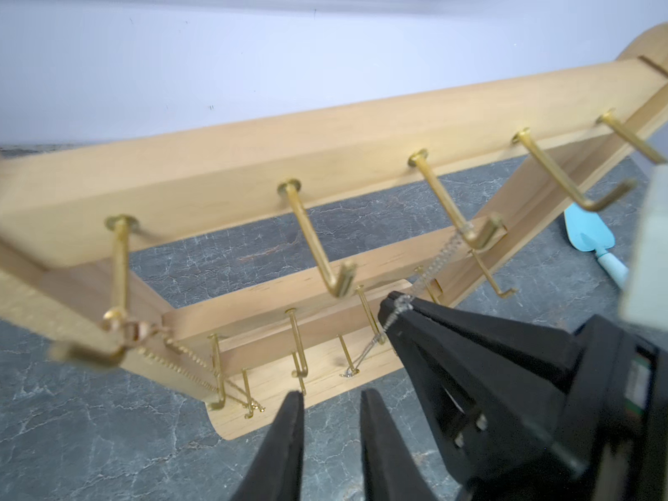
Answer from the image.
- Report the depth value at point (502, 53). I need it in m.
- approx. 0.426 m
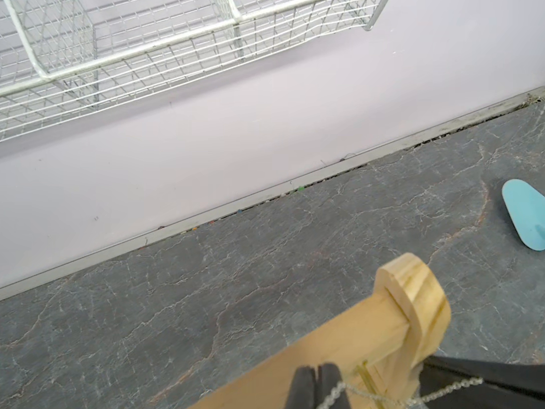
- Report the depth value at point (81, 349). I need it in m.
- approx. 0.437 m
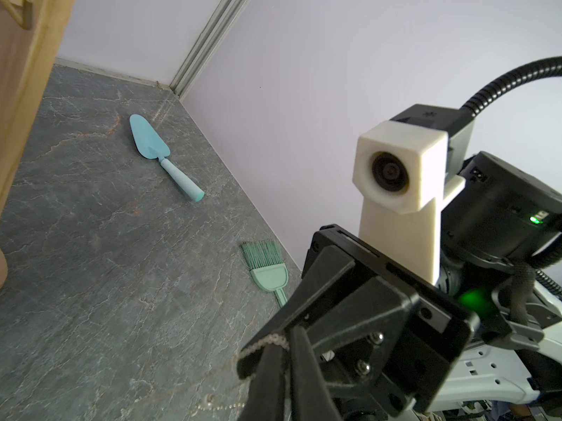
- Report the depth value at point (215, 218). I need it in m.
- approx. 0.518 m
